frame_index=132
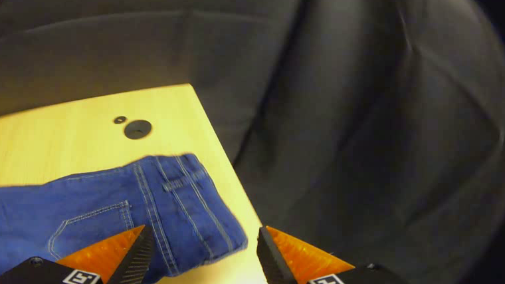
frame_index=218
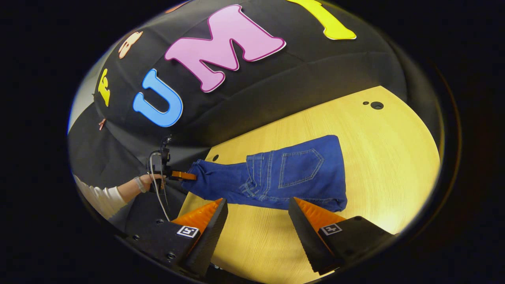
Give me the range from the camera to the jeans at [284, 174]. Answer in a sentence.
The jeans at [284, 174] lie at roughly 32.0 cm from the camera.
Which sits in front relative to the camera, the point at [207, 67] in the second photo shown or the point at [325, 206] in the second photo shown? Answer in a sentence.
Of the point at [207, 67] in the second photo shown and the point at [325, 206] in the second photo shown, the camera is closer to the point at [325, 206] in the second photo shown.
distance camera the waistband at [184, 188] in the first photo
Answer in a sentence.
The distance between the lens and the waistband at [184, 188] in the first photo is 25.6 cm.
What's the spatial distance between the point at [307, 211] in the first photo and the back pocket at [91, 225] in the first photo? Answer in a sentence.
From the point at [307, 211] in the first photo to the back pocket at [91, 225] in the first photo it is 65.1 cm.
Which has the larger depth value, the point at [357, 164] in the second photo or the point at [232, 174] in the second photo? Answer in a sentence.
Of the point at [357, 164] in the second photo and the point at [232, 174] in the second photo, the one with the larger depth is the point at [232, 174] in the second photo.
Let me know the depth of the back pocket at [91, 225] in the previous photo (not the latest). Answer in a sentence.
The back pocket at [91, 225] in the previous photo (not the latest) appears at a camera distance of 18.3 cm.
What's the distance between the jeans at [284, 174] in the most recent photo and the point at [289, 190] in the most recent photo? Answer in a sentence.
The distance separating the jeans at [284, 174] in the most recent photo and the point at [289, 190] in the most recent photo is roughly 5.6 cm.
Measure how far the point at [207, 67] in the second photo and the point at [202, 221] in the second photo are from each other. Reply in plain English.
Straight-line distance, the point at [207, 67] in the second photo to the point at [202, 221] in the second photo: 49.0 cm.
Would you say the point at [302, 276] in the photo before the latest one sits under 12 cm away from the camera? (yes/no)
yes
